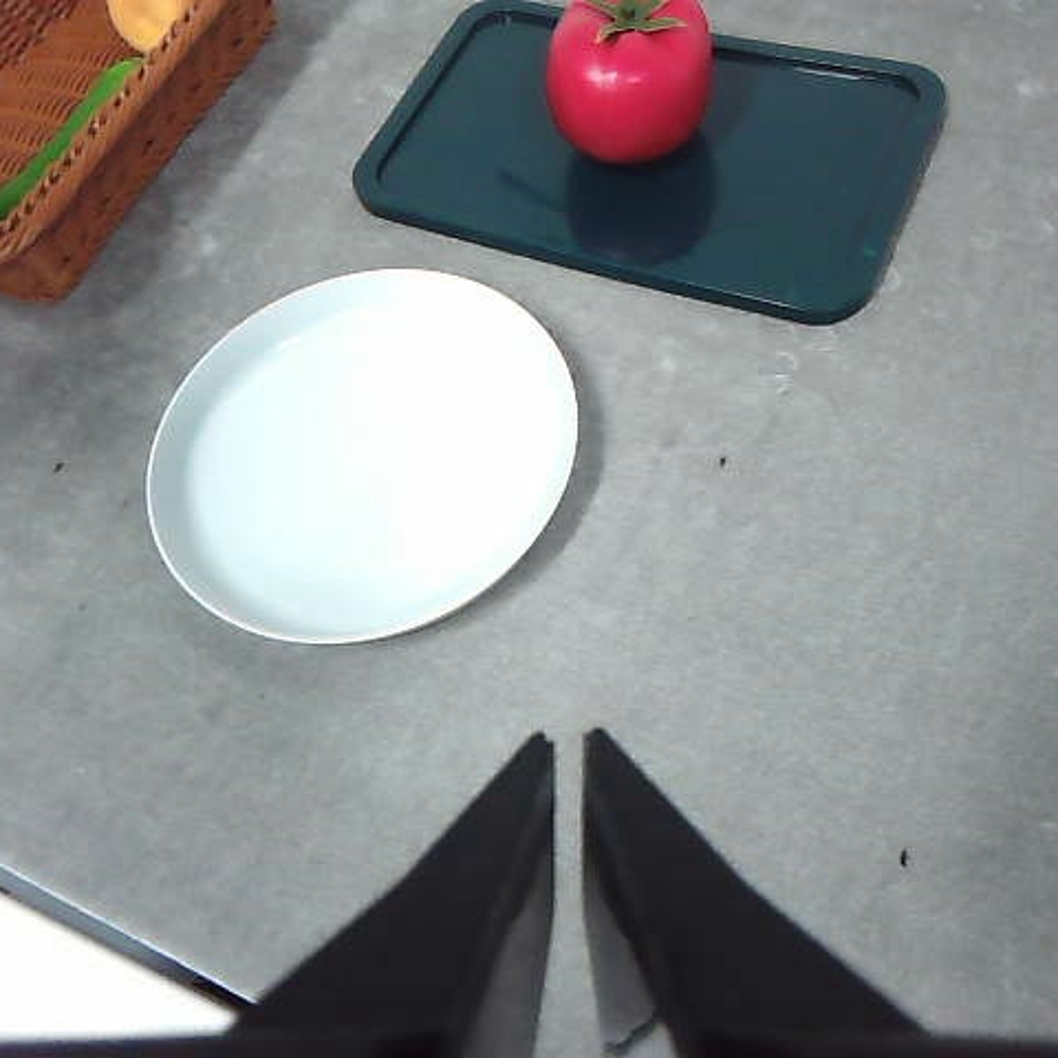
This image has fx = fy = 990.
I'd like the distance from the camera to the basket. (in m) Answer in a sentence.
Looking through the camera, the basket is about 0.576m away.
Is the breadth of the plate smaller than 0.08m? Reply YES or NO.
NO
how far away is the tray at (790, 188) from the basket at (40, 111)
(in m) Answer in a sentence.
From the basket to the tray it is 0.430m.
Estimate how far from the lens the plate is. (in m) Answer in a sentence.
The image puts the plate at a depth of 0.434m.
Need depth of the tray from the camera. (in m) Answer in a sentence.
The tray has a depth from the camera of 0.470m.
